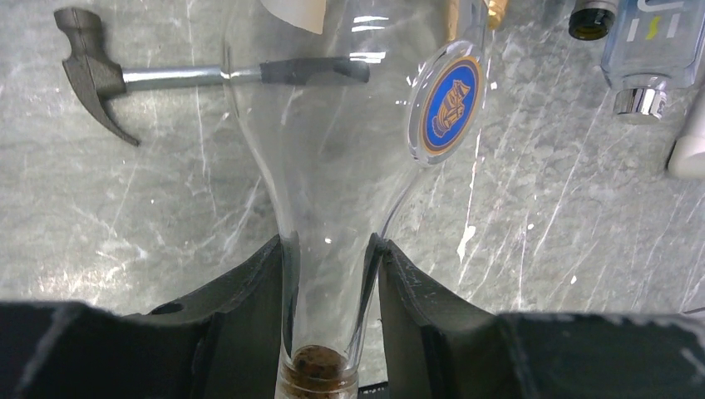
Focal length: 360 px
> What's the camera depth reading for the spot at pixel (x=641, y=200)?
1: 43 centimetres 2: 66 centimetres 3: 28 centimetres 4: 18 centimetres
1
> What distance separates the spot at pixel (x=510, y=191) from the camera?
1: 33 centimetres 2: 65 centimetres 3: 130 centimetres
1
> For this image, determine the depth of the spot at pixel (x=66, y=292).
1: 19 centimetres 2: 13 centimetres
1
